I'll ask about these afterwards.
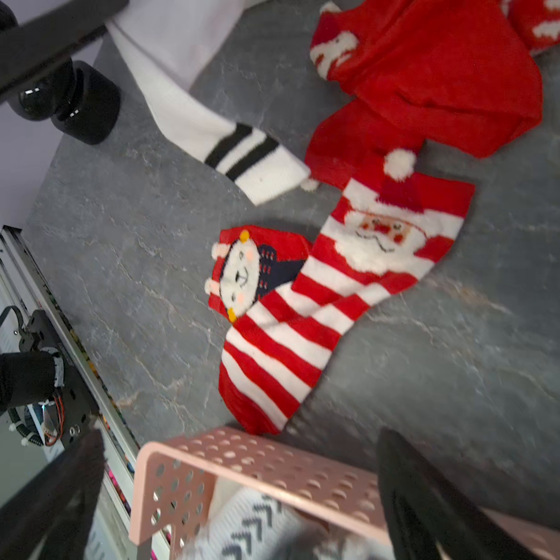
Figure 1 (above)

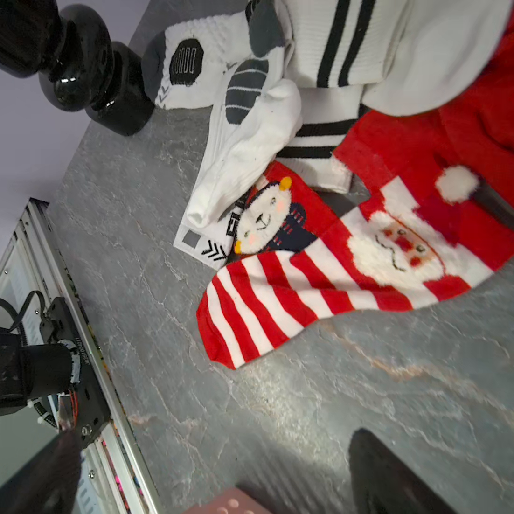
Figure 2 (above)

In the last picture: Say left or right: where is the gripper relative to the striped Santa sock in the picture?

left

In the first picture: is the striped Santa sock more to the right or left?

right

